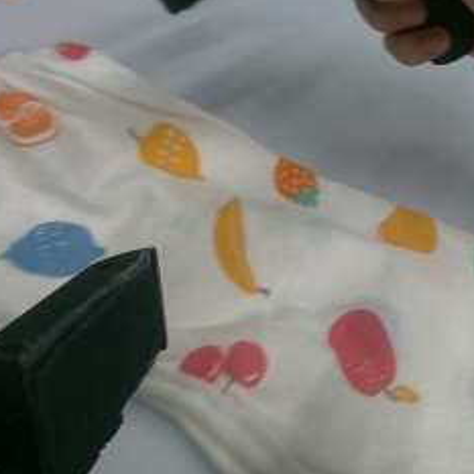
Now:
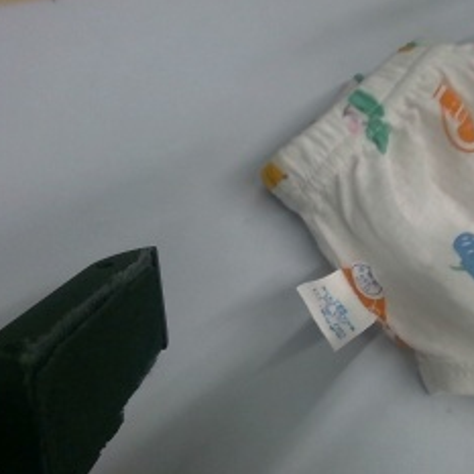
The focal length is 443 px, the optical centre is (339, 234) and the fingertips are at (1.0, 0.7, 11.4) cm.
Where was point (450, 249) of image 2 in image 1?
[11, 242]
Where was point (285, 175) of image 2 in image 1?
out of view
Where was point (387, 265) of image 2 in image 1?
out of view
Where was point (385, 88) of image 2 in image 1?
out of view
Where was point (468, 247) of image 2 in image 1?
[41, 235]
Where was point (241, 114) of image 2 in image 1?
out of view
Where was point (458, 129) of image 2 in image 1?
[12, 126]
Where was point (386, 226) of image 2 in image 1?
out of view
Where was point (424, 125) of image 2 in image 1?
out of view
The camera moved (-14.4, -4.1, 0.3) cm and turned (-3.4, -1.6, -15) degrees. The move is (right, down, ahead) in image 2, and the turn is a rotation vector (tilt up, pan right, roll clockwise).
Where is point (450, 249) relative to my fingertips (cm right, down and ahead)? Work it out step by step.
Match in image 1: (11, 242)
Lens distortion: small
Corrected for the turn = (11, 242) rotated by (3.4, 1.6, 15) degrees = (40, 134)
Shift in x = 40 - 450 = -410 px
Pixels from centre = 40 - 339 = -299 px
Depth = (focal length · move right - pixels from centre · move ahead) / shift = (443 · (-14.4) - (-299) · 0.3) / (-410) = (-6379.2 - (-89.7)) / (-410) = -6289.5 / (-410) = 15.3 cm
Right of the camera = (x - centre x) · depth / focal length = (450 - 339) · 15.3 / 443 = 3.8 cm
Down from the camera = (y - centre y) · depth / focal length = (249 - 234) · 15.3 / 443 = 0.5 cm
From the fingertips = (right, down, depth) - fingertips = (3.8, 0.5, 15.3) - (1.0, 0.7, 11.4) = (2.8, -0.2, 3.9) cm
Is that point where the fingertips would close? no
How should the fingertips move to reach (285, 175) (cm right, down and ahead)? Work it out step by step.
Match in image 1: out of view, so can't triangulate
Estimated depth ≈ 15.2 cm
Right of the camera = (x - centre x) · depth / focal length = (285 - 339) · 15.2 / 443 = -1.9 cm
Down from the camera = (y - centre y) · depth / focal length = (175 - 234) · 15.2 / 443 = -2.0 cm
From the fingertips = (right, down, depth) - fingertips = (-1.9, -2.0, 15.2) - (1.0, 0.7, 11.4) = (-2.9, -2.7, 3.8) cm
Is that point where the fingertips would close? no
